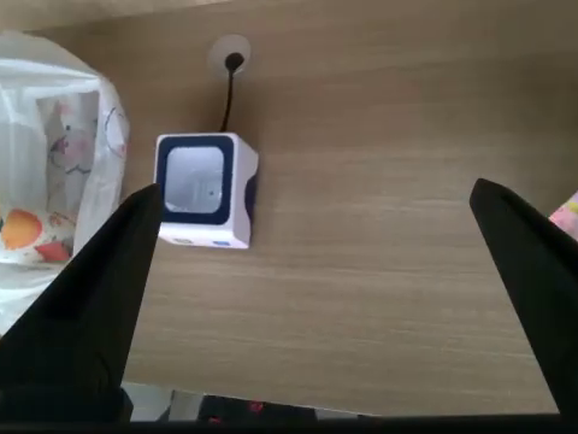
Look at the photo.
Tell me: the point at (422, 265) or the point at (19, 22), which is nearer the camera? the point at (422, 265)
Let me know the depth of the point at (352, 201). 40.2 cm
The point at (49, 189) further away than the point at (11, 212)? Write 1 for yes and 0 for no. 1
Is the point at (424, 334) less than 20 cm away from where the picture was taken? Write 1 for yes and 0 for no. 0
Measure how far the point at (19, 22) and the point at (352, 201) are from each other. 55.1 cm
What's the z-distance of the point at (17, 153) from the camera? 49.6 cm
